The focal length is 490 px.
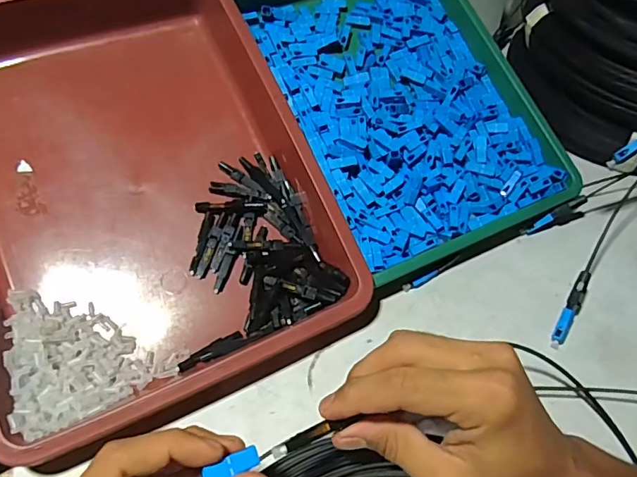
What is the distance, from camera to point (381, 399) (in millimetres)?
223

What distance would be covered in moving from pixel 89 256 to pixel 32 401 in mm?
114

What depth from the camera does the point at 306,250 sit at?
1.344ft

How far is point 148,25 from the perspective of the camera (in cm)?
47.5

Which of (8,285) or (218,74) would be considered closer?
(8,285)

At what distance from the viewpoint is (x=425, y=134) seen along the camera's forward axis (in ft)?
1.50

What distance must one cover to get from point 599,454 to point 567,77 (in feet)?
1.19

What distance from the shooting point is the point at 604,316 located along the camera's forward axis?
1.264 feet

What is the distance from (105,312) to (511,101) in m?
0.41

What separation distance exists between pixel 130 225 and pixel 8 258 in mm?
88

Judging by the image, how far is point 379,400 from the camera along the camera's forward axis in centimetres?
22.3

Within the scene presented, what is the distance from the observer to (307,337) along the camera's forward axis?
35.2 cm

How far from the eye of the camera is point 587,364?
0.36m

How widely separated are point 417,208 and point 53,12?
35.9 cm

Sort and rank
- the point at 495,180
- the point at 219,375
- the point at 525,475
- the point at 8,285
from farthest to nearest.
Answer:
the point at 495,180
the point at 8,285
the point at 219,375
the point at 525,475

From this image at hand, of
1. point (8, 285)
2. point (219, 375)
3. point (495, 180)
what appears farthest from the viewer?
point (495, 180)

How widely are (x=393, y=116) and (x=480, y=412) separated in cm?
31.2

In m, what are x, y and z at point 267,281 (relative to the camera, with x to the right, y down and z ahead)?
(-0.039, 0.033, 0.387)

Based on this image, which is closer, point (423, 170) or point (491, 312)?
point (491, 312)

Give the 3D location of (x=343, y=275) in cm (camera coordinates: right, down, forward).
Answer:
(2.0, 2.8, 37.8)

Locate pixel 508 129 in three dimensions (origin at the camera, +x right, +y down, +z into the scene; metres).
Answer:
(0.179, -0.103, 0.457)

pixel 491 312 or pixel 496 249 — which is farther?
pixel 496 249

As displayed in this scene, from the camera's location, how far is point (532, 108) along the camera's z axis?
0.46 meters
